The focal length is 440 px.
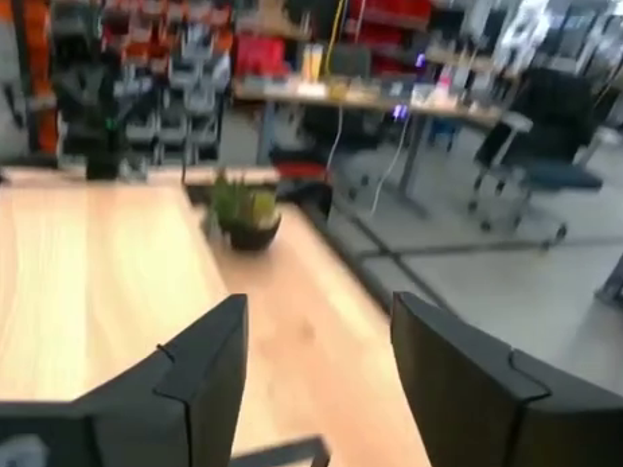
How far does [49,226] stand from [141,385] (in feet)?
1.30

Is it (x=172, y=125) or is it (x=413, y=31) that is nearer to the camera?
(x=172, y=125)

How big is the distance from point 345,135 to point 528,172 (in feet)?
3.93

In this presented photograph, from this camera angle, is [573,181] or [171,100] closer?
[171,100]

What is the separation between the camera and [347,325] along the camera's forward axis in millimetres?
580

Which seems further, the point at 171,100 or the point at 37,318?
the point at 171,100

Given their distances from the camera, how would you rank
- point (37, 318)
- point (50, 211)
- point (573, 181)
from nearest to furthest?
point (37, 318), point (50, 211), point (573, 181)

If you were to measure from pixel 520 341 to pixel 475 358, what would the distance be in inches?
94.91

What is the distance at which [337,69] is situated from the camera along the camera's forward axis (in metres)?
2.76

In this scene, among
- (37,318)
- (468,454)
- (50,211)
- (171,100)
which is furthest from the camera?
(171,100)

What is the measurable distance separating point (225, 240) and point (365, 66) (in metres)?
2.56

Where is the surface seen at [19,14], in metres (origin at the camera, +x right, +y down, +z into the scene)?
(-1.472, -1.107, 2.077)

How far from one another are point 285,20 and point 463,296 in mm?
2892

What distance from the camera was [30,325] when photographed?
0.28 m

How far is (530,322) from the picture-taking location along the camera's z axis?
2.36 m

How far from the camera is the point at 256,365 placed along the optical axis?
48.6 centimetres

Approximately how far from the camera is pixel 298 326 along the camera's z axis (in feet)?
1.83

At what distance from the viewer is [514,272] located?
9.140 ft

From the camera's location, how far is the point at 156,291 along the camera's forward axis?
33.9 centimetres

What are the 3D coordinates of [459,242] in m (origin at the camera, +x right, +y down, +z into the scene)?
(0.974, 0.063, 2.986)

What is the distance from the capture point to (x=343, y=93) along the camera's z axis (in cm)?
258.9

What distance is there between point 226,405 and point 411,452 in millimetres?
406

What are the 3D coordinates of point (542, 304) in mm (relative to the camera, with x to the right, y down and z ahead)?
(1283, 398, 2531)
